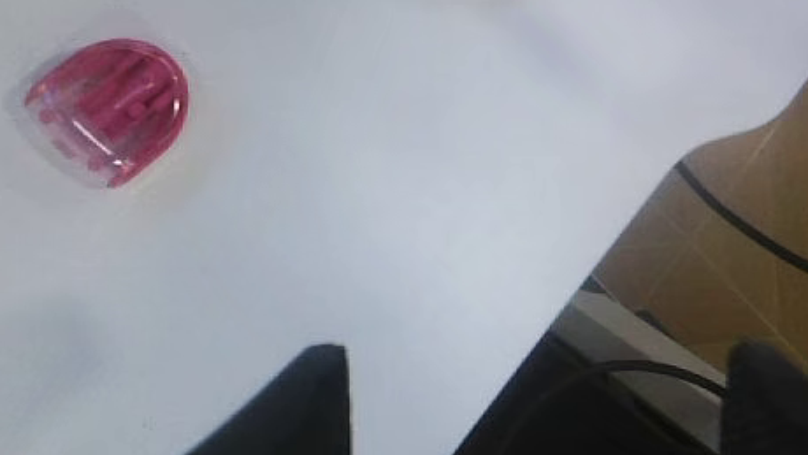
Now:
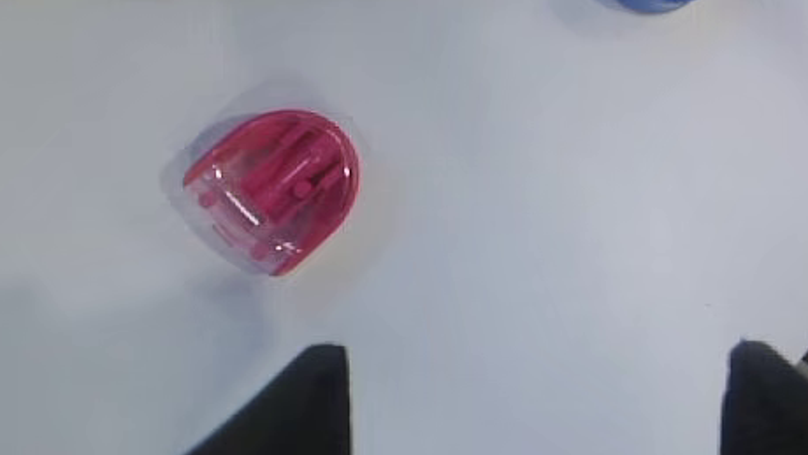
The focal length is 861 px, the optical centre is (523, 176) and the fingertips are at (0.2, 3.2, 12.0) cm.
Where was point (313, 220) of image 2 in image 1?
[146, 139]
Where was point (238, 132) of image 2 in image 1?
[75, 58]
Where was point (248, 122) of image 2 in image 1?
[85, 49]
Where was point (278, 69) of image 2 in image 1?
[115, 7]
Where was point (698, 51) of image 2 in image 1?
[498, 5]
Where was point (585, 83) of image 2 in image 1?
[398, 28]
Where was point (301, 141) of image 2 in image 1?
[135, 68]
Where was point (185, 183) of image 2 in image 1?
[26, 103]
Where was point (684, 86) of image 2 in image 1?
[486, 35]
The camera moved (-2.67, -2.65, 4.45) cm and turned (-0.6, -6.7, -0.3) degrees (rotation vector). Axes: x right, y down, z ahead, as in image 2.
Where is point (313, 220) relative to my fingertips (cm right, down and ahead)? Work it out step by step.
Match in image 1: (146, 139)
Lens distortion: small
Without the rotation = (146, 139) rotated by (0.6, 6.7, 0.3) degrees = (261, 130)
Disparity in y = 130 - 220 = -90 px
Pixels from centre = 130 - 176 = -46 px
Depth = (focal length * move down - pixels from centre * move ahead) / disparity = (861 * (-2.65) - (-46) * 4.45) / (-90) = (-2281.65 - (-204.7)) / (-90) = -2076.95 / (-90) = 23.1 cm
Right of the camera = (x - centre x) * depth / focal length = (313 - 523) * 23.1 / 861 = -5.6 cm
Down from the camera = (y - centre y) * depth / focal length = (220 - 176) * 23.1 / 861 = 1.2 cm
From the fingertips = (right, down, depth) - fingertips = (-5.6, 1.2, 23.1) - (0.2, 3.2, 12.0) = (-5.8, -2.0, 11.1) cm
Would the fingertips close on that exact spot? no
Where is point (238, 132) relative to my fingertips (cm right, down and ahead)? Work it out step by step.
Match in image 1: (75, 58)
Lens distortion: small
Without the rotation = (75, 58) rotated by (0.6, 6.7, 0.3) degrees = (196, 53)
Disparity in y = 53 - 132 = -79 px
Pixels from centre = 53 - 176 = -123 px
Depth = (focal length * move down - pixels from centre * move ahead) / disparity = (861 * (-2.65) - (-123) * 4.45) / (-79) = (-2281.65 - (-547.35)) / (-79) = -1734.3 / (-79) = 22.0 cm
Right of the camera = (x - centre x) * depth / focal length = (238 - 523) * 22.0 / 861 = -7.3 cm
Down from the camera = (y - centre y) * depth / focal length = (132 - 176) * 22.0 / 861 = -1.1 cm
From the fingertips = (right, down, depth) - fingertips = (-7.3, -1.1, 22.0) - (0.2, 3.2, 12.0) = (-7.5, -4.3, 10.0) cm
Would the fingertips close on that exact spot? no
